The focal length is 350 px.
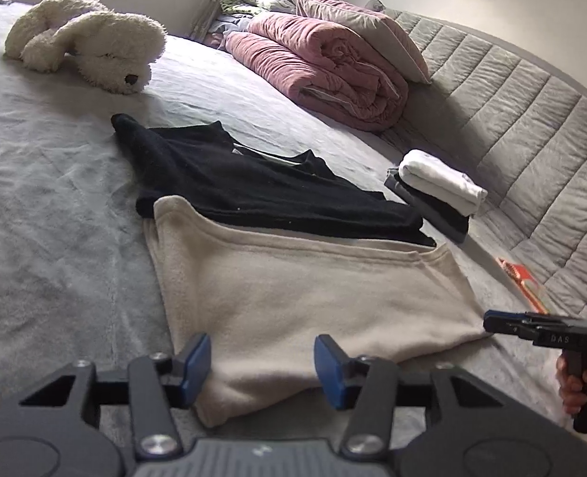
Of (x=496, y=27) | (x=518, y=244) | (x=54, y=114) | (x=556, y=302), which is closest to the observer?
(x=54, y=114)

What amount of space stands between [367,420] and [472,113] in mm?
1300

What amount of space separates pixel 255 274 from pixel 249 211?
66 millimetres

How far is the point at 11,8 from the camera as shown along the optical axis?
2.249 feet

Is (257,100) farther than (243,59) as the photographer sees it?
No

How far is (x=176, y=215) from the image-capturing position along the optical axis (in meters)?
0.206

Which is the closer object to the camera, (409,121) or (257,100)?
(257,100)

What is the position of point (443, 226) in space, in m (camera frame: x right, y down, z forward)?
(0.300, -0.027, 0.659)

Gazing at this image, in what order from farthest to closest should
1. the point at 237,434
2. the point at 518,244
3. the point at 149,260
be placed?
the point at 518,244 > the point at 149,260 > the point at 237,434

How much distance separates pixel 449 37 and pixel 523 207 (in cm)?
82.9

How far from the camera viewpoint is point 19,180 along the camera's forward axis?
17.8cm

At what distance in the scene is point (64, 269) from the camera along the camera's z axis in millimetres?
152

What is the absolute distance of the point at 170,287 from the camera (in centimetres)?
17.1

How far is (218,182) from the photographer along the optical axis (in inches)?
11.35

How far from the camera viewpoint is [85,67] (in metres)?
0.367

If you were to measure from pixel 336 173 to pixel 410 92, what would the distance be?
94.6 cm

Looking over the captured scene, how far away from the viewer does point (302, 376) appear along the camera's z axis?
16.3 centimetres

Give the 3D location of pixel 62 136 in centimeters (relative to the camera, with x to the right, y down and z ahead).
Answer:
(-19.6, -9.2, 24.8)

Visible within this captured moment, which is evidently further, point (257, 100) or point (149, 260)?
point (257, 100)

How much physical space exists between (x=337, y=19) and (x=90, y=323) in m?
1.312

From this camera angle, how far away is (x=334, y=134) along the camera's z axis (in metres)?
0.854

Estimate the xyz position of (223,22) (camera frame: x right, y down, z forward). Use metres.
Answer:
(-0.403, -1.372, 1.897)

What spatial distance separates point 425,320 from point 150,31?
480mm
